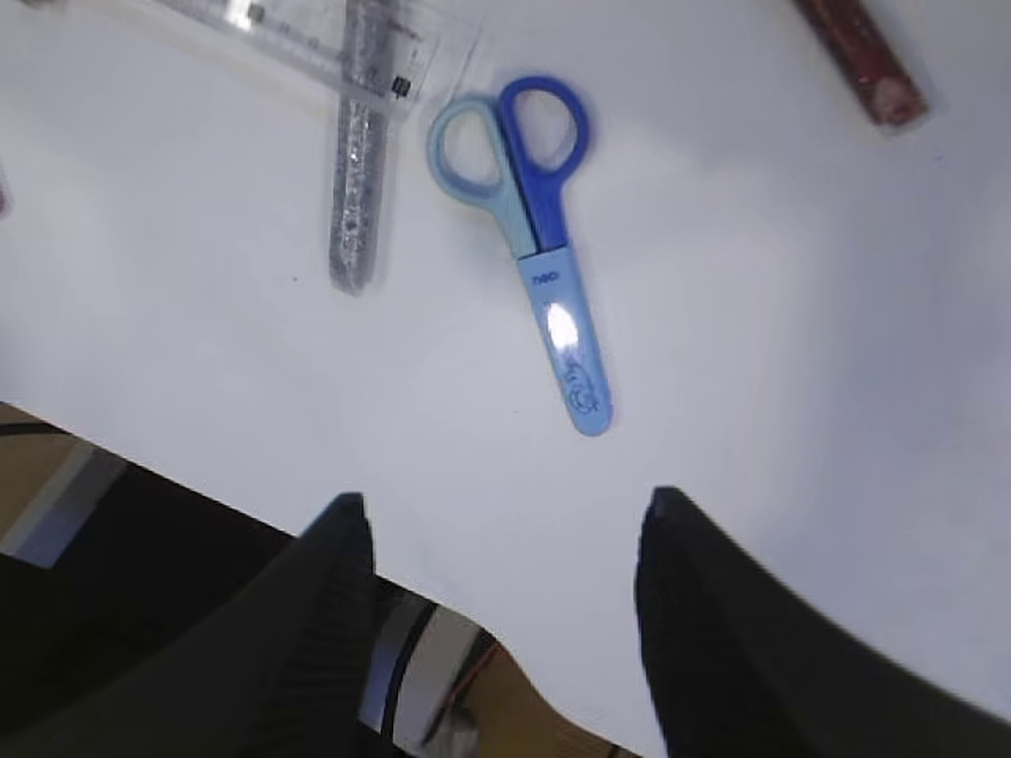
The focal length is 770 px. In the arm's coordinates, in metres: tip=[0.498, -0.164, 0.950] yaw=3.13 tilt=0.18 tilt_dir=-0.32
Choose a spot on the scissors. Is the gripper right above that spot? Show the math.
Scissors: at (525, 198)
Going straight down, the gripper lands at: (569, 266)
Error right in the picture ≈ -0.015 m
Error up in the picture ≈ 0.022 m
Picture right, in the arm's axes = (cos(yaw), sin(yaw)) = (cos(3.13), sin(3.13)) = (-1.000, 0.012)
Picture up, in the arm's axes = (-sin(yaw), cos(yaw)) = (-0.012, -1.000)
Move = error right × picture right + error up × picture up = -0.015 × (-1.000, 0.012) + 0.022 × (-0.012, -1.000) = (0.015, -0.022) m
Goal = tip + move = (0.498, -0.164) + (0.015, -0.022) = (0.513, -0.186) m
Distance to move = √(0.015² + (-0.022)²) = 0.027 m
Lined up (within 0.02 m)? 0.027 ≥ 0.02, so no
